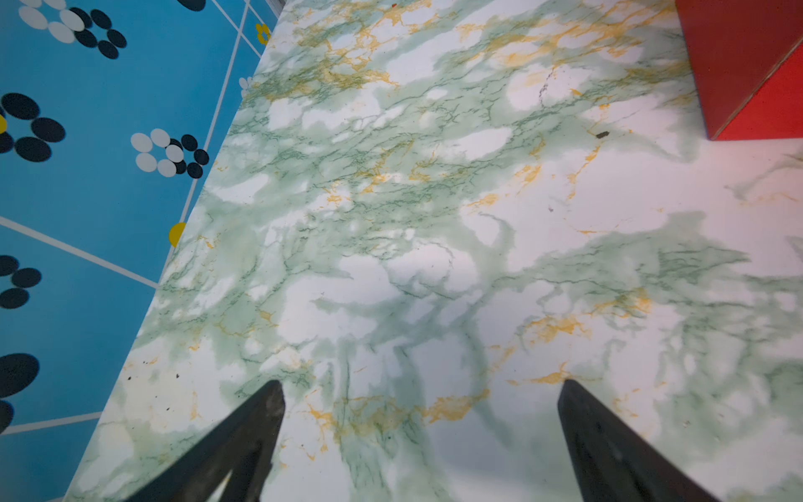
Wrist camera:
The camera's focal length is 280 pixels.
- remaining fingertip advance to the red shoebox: 10.7 centimeters.
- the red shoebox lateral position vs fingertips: 16.6 centimeters right.
